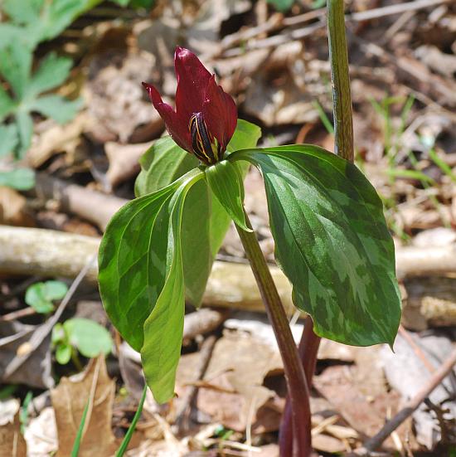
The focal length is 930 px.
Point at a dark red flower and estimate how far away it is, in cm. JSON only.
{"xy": [197, 109], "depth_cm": 39.8}
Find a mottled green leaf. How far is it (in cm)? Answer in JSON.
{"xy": [332, 243], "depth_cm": 39.8}
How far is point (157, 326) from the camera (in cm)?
40.0
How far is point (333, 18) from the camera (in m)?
0.402
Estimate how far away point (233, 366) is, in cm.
64.6
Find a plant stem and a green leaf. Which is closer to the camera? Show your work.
Plant stem: pixel (308, 367), depth ≈ 49.7 cm
Green leaf: pixel (148, 279), depth ≈ 42.9 cm
Depths: 42.9 < 49.7
Answer: green leaf
